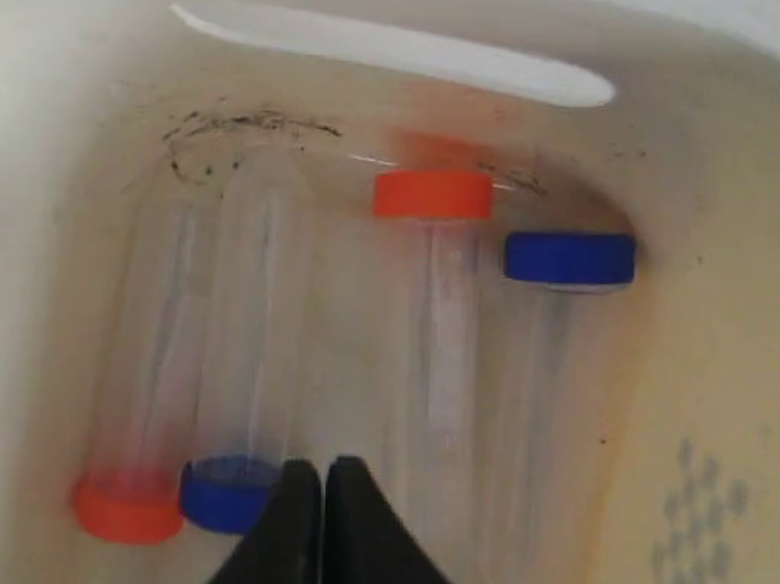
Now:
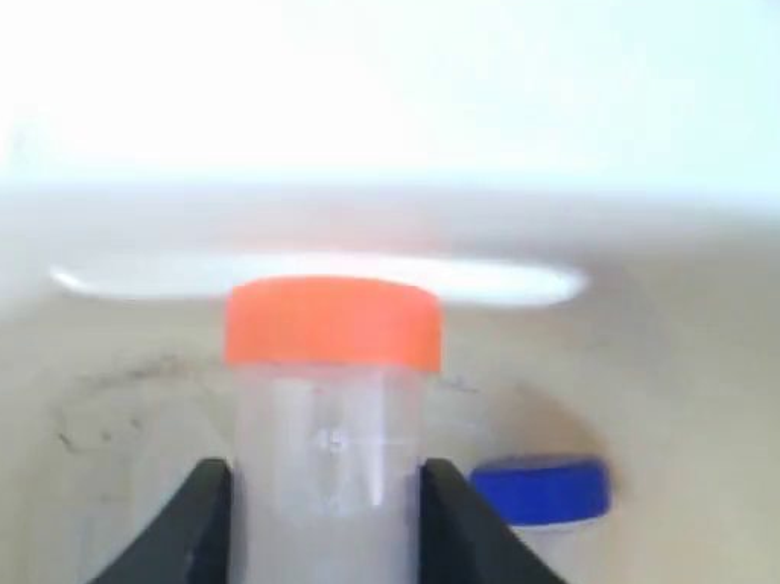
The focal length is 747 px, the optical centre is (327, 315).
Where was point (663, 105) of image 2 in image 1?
out of view
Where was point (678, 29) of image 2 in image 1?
out of view
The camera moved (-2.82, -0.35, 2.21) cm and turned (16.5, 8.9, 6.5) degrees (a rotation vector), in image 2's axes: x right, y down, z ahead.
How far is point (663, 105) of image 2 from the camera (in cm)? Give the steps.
Match in image 1: out of view, so can't triangulate
Depth ~ 23.3 cm
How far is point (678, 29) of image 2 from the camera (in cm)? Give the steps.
Match in image 1: out of view, so can't triangulate
Depth ~ 23.4 cm
